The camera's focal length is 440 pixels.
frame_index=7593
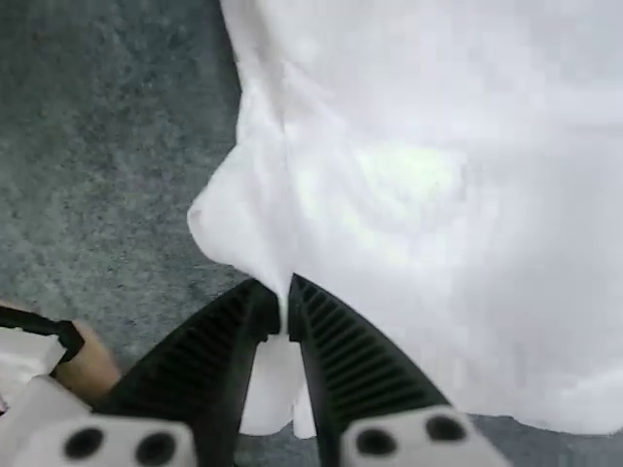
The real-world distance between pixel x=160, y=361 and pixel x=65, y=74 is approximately 10.5cm.
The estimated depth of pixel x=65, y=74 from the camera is 14.5cm.
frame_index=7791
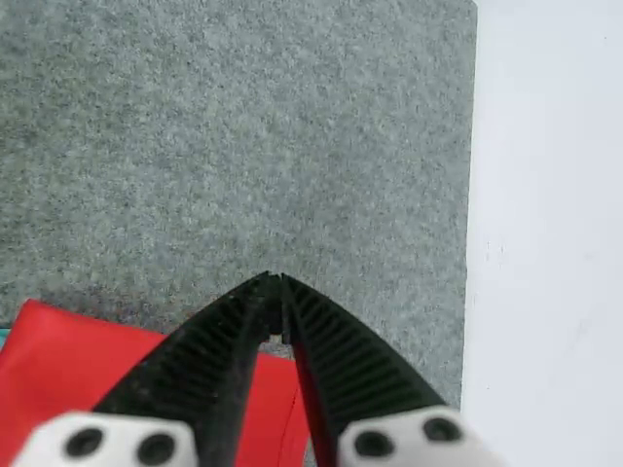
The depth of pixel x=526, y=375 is 42.0cm.
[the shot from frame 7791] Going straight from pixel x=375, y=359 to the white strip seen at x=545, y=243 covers 39.6cm.
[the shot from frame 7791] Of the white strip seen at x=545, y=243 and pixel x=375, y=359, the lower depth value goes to pixel x=375, y=359.
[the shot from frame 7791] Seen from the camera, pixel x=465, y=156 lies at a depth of 43.2cm.
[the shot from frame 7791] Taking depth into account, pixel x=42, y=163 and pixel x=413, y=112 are 29.4cm apart.
